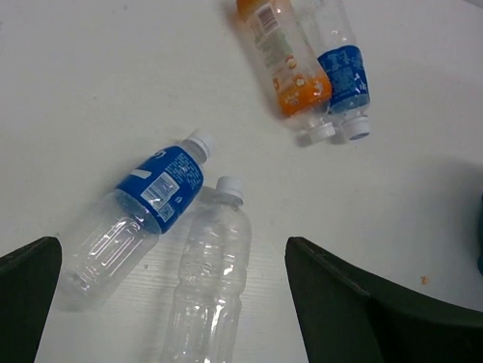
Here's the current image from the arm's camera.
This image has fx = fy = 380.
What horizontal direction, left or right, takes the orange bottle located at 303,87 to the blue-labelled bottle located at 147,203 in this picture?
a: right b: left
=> b
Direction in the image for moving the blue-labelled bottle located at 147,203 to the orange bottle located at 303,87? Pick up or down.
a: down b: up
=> b
